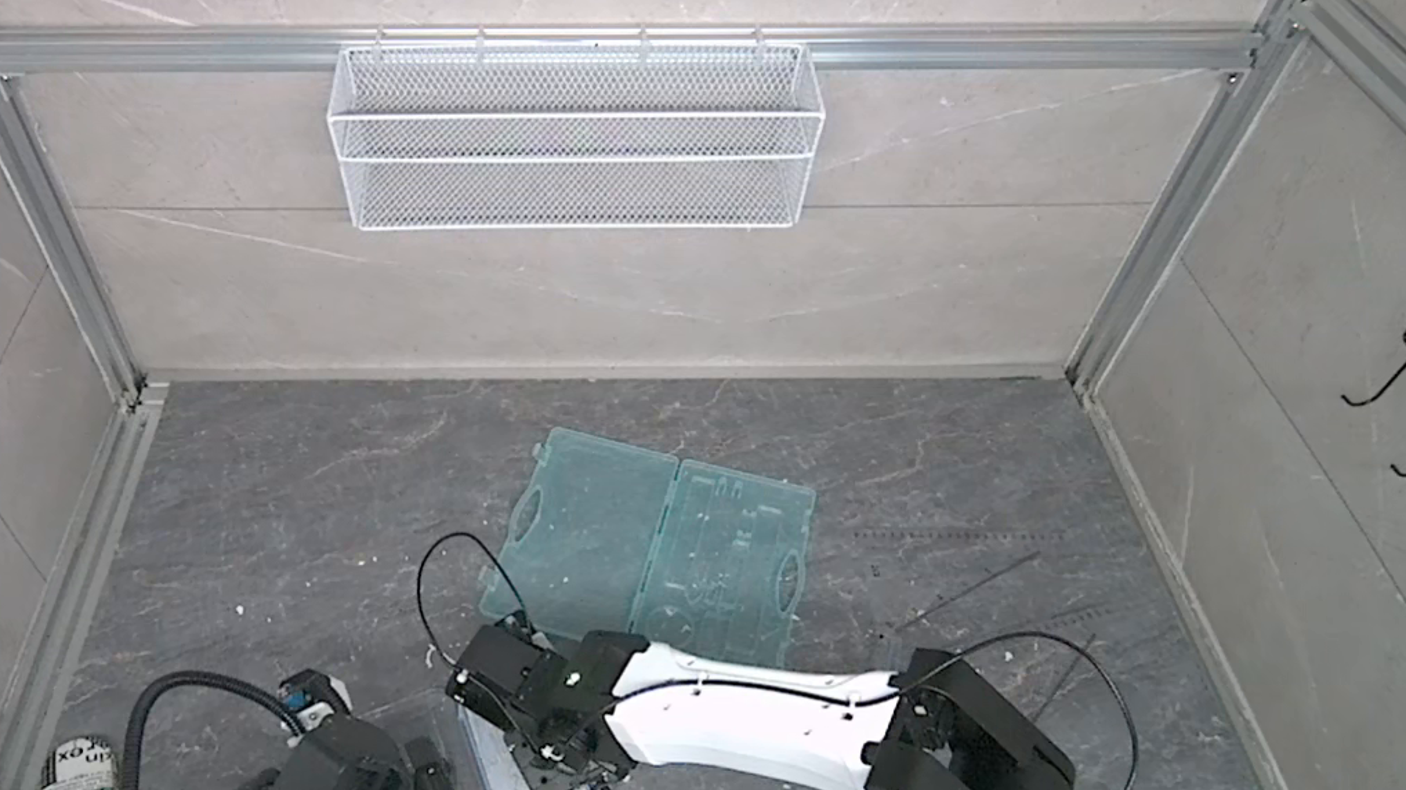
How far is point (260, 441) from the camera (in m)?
1.175
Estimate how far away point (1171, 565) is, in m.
1.119
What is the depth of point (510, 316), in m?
1.200
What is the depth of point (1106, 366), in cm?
123.8
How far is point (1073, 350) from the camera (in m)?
1.260
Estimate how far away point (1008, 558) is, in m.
1.066
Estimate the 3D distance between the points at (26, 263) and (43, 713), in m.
0.467
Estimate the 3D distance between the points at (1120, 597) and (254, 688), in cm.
86.2
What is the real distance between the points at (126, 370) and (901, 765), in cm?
105.4
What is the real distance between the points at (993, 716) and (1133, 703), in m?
0.547
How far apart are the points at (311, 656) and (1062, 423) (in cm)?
90.0
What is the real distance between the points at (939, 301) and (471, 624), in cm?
67.3
